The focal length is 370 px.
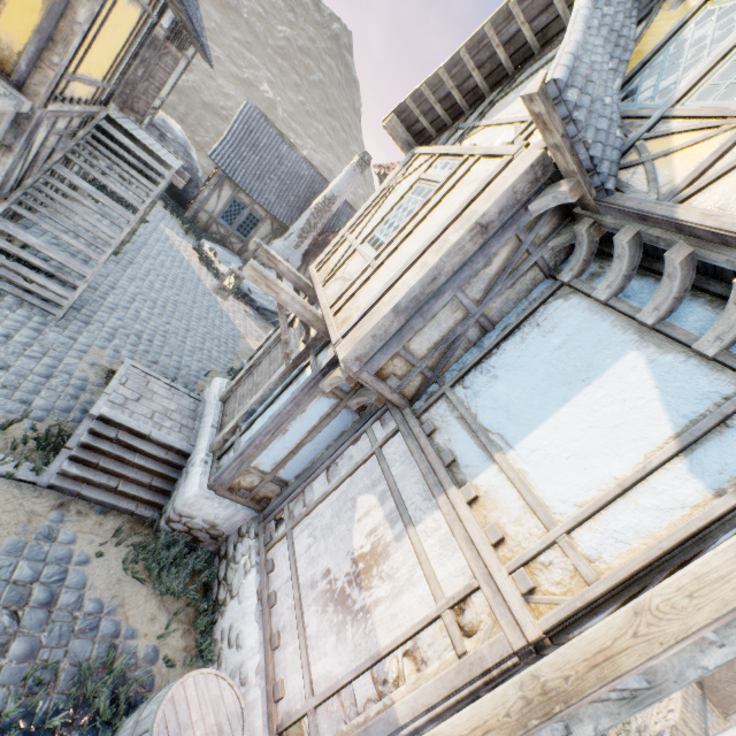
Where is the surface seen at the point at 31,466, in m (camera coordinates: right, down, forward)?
(-4.48, 1.31, 4.90)

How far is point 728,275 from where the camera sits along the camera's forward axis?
2871mm

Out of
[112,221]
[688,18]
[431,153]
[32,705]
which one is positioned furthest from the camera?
[112,221]

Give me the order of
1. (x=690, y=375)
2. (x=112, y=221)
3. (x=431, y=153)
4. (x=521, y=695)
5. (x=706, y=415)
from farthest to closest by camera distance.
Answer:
(x=112, y=221), (x=431, y=153), (x=690, y=375), (x=706, y=415), (x=521, y=695)

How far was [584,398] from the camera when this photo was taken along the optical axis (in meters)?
3.33

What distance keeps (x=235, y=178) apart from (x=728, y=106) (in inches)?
683

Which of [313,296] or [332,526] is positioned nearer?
[332,526]

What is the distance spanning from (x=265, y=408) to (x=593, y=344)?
4.37m

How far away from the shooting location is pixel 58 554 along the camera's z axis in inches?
175

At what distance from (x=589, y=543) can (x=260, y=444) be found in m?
4.11

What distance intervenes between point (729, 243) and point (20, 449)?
796cm

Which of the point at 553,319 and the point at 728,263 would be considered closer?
the point at 728,263

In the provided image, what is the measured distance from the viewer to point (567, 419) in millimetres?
3346

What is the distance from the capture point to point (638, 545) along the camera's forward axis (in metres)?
2.58

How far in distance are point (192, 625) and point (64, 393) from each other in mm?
4206

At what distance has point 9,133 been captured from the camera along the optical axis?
6.17 meters

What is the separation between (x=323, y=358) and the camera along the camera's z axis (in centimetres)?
516

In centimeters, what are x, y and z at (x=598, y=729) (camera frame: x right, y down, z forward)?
(253, 396, 403)

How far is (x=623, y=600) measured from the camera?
2.73 m

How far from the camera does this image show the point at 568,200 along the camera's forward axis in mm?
3562

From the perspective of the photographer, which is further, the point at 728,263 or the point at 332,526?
the point at 332,526

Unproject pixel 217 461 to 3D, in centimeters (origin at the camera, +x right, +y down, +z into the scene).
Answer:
(-240, 150, 588)

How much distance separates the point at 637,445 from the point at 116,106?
1368 cm
